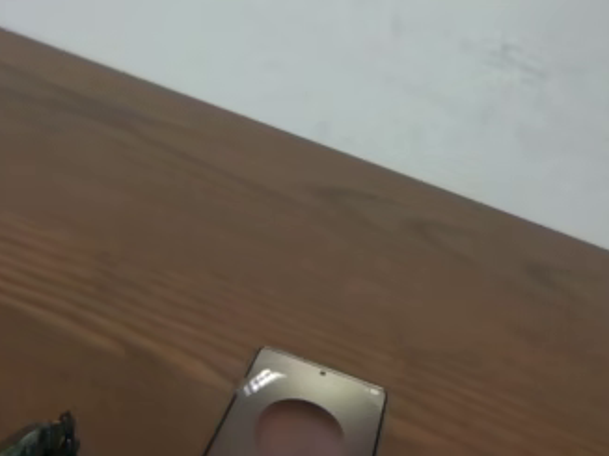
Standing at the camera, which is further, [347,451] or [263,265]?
[263,265]

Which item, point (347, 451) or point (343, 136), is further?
point (343, 136)

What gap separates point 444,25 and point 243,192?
24.1 centimetres

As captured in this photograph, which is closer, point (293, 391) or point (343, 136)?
point (293, 391)

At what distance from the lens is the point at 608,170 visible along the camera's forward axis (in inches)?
22.74

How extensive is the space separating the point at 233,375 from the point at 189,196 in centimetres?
18.0

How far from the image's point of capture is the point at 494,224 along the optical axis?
58.6cm

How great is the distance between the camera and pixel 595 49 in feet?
1.739

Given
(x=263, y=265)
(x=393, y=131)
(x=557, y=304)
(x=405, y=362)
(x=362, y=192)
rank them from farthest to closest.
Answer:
(x=393, y=131), (x=362, y=192), (x=557, y=304), (x=263, y=265), (x=405, y=362)

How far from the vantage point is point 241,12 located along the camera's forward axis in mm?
578

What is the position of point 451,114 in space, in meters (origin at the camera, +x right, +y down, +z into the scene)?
(0.144, -0.110, 0.582)

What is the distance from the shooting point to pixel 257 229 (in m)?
0.457

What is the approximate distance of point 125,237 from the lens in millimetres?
406

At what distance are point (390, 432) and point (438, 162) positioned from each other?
1.137 ft

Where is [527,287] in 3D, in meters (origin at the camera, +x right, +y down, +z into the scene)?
(0.191, 0.051, 0.499)

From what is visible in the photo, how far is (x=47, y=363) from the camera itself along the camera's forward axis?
30.5 cm

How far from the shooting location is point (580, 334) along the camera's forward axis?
0.462 m

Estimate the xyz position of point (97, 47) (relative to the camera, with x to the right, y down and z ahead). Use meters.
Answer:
(-0.200, -0.176, 0.621)

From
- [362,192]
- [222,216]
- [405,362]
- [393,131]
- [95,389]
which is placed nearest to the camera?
[95,389]

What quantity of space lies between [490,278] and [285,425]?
25.5 centimetres

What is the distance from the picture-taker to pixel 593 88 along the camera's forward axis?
545 millimetres

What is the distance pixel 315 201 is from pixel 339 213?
0.074 feet

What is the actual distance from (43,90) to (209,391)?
350 mm
